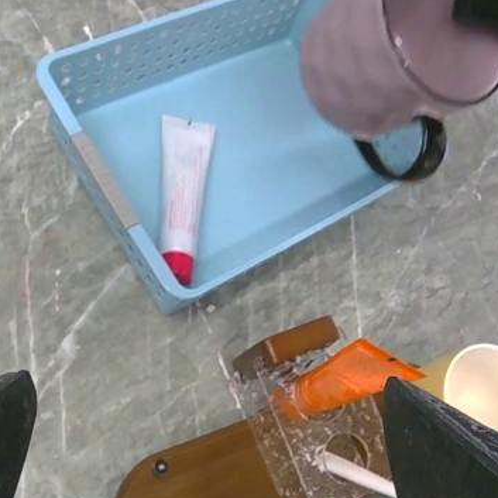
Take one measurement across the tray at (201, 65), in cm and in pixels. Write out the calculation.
Actual size ≈ 21.4 cm
Edges: (180, 12), (263, 259)
Size in the image = √((263 - 180)² + (259 - 12)²) = 261 px
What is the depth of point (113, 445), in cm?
46.3
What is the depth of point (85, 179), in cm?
49.7
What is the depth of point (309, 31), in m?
0.353
